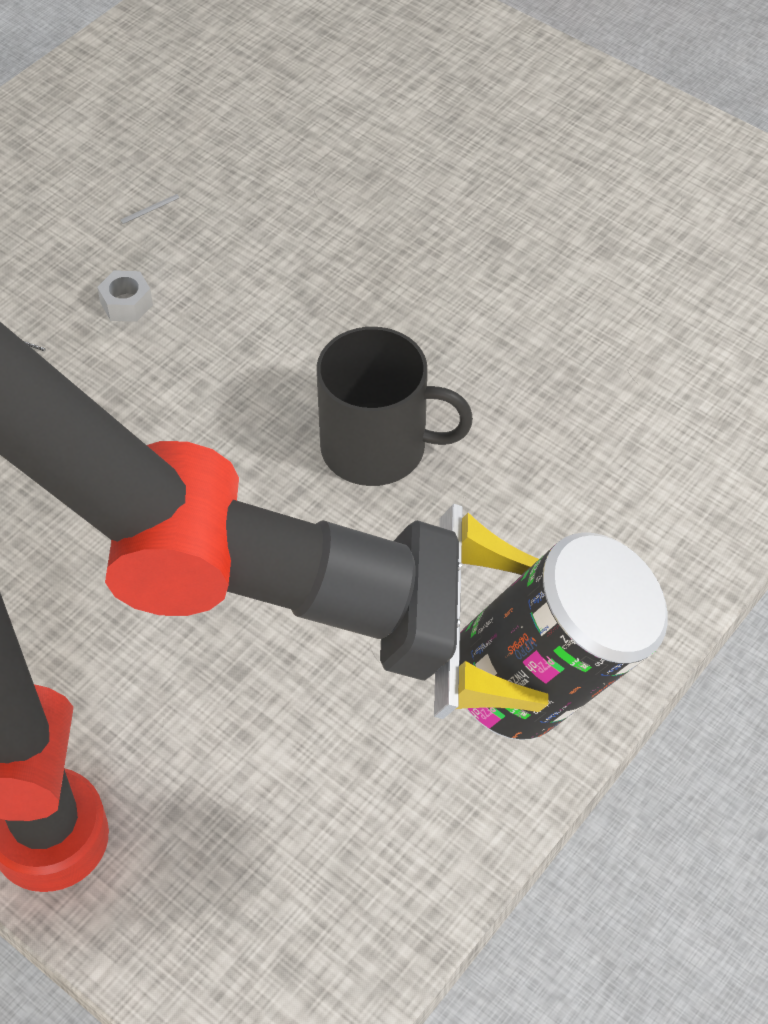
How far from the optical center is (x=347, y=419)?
1.223 m

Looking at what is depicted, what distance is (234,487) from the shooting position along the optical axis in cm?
81.7

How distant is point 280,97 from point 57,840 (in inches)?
30.56

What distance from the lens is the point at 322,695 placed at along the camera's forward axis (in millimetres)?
1175

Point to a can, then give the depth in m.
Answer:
(566, 630), 0.820 m

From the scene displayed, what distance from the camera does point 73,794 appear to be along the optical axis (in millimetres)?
1092

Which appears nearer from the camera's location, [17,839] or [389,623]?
[389,623]

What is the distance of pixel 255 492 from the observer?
1.279m

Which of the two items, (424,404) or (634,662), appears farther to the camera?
(424,404)

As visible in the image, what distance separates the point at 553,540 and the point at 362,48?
593 mm

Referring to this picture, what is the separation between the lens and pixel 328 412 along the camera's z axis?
48.60 inches

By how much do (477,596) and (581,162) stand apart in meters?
0.479

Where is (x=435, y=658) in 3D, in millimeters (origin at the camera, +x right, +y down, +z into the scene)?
(26, 73, 827)

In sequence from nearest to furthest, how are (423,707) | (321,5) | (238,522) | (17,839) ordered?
(238,522) < (17,839) < (423,707) < (321,5)

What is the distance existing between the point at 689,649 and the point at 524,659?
0.379 m

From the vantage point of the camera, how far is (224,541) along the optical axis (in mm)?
791

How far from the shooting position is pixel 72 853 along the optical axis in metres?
1.067

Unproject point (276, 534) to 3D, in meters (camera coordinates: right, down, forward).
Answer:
(-0.052, 0.011, 0.807)
